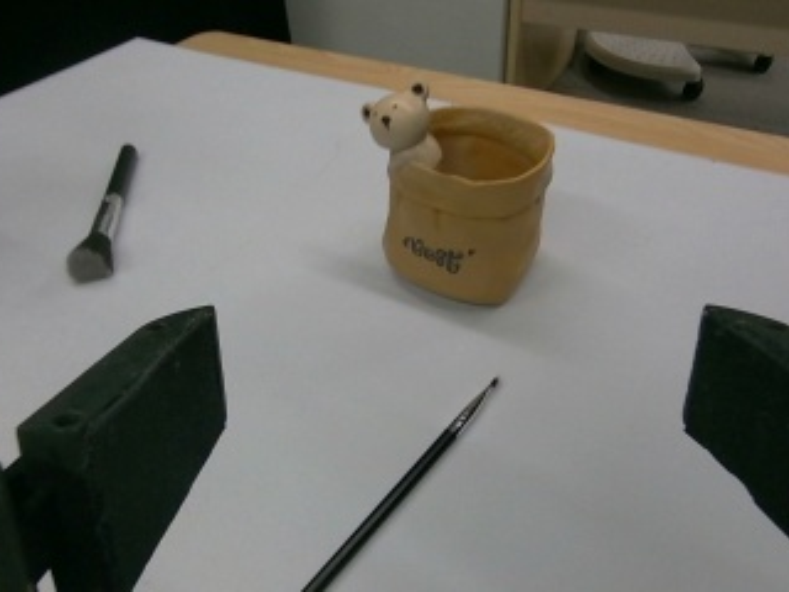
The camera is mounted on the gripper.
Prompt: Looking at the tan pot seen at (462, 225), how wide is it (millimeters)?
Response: 71

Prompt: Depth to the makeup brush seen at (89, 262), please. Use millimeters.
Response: 308

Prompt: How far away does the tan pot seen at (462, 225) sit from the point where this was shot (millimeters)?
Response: 243

